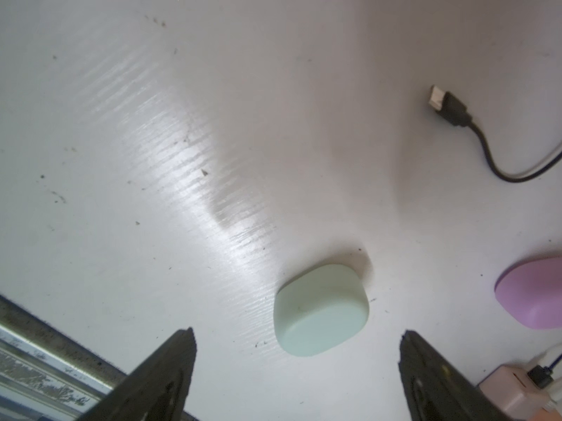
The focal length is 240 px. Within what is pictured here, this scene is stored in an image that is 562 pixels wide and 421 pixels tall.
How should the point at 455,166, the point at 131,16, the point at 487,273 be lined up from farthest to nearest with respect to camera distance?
the point at 487,273 → the point at 455,166 → the point at 131,16

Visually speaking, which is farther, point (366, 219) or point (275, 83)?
point (366, 219)

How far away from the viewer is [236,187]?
118mm

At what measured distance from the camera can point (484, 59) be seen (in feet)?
0.316

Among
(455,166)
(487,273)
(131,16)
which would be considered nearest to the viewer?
(131,16)

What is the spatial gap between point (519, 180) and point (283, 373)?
0.667ft

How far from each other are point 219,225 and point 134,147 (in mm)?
50

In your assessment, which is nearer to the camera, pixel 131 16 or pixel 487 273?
pixel 131 16

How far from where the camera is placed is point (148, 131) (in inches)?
4.13

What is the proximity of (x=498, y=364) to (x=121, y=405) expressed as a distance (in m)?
0.306

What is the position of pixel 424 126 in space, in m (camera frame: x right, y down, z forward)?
(0.069, -0.038, 0.108)

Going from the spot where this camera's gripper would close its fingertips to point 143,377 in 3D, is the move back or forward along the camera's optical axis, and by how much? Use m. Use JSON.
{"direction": "back", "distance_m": 0.023}

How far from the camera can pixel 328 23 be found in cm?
9.0

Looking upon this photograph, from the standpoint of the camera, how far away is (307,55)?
94mm

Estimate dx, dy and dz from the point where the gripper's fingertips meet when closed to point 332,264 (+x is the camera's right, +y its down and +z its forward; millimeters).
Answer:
(25, -19, 46)

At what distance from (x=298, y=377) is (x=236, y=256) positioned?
0.129 meters

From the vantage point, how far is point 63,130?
4.08 inches

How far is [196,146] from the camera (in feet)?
0.356

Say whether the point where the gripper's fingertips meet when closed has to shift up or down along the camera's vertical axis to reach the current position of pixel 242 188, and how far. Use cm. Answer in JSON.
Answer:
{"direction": "up", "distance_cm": 6.1}

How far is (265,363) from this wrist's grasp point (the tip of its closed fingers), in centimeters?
11.0

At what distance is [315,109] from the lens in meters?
0.103

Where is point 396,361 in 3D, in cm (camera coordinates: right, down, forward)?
(10.0, 12.2, 19.6)

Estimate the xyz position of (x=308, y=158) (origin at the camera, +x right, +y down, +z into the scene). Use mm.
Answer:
(14, -23, 113)

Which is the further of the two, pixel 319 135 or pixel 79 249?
pixel 79 249

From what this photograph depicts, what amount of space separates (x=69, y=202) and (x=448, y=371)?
0.165 metres

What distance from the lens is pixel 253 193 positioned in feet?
0.394

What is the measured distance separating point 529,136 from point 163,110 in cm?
17.8
